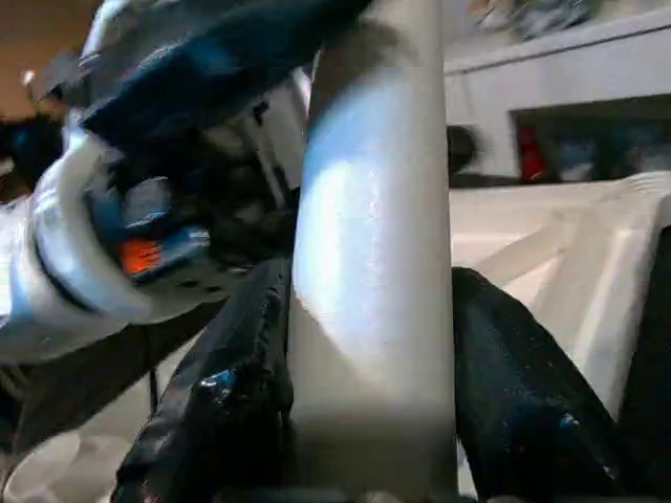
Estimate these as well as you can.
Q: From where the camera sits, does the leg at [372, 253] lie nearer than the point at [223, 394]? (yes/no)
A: no
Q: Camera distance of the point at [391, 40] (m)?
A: 0.106 meters.
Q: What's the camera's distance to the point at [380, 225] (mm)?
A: Approximately 89 millimeters.
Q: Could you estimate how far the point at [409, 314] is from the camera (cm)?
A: Around 8.8 centimeters.
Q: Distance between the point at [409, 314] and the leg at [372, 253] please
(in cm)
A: I'd say 1.5 centimeters.
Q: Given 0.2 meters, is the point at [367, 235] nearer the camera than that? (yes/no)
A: yes
